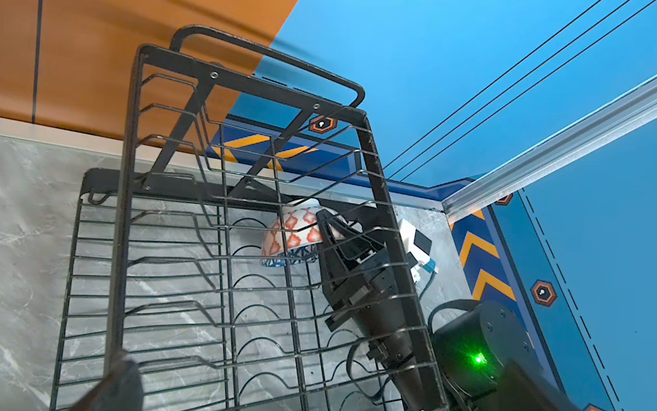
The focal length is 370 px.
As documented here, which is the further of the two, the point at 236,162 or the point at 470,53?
the point at 236,162

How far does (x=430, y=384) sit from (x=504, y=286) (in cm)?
54.6

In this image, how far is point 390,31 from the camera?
1.343ft

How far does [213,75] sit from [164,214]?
0.723ft

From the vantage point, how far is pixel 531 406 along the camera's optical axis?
90 millimetres

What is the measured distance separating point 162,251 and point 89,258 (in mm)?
71

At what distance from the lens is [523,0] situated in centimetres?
40.6

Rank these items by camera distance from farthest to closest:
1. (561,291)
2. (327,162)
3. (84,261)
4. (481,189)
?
(481,189), (561,291), (327,162), (84,261)

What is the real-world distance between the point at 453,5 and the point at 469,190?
1.661 ft

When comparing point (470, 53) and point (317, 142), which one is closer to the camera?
point (470, 53)

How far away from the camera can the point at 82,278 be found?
1.254ft

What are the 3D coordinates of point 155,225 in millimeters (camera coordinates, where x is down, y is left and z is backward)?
(20, 202, -430)

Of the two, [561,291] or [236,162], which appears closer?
[236,162]

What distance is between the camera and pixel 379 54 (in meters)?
0.436

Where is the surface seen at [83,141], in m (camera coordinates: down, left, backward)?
(-0.074, 0.299, -0.440)

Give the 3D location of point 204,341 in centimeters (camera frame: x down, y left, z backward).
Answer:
(14.0, 14.0, -42.8)

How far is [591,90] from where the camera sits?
1.937 feet

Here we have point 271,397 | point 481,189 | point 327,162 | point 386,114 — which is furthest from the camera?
point 481,189

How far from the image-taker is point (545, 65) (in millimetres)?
515

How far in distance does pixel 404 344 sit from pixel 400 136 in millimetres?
349

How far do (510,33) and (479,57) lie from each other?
45mm

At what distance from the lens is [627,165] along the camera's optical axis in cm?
63.5

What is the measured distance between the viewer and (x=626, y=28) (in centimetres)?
47.7
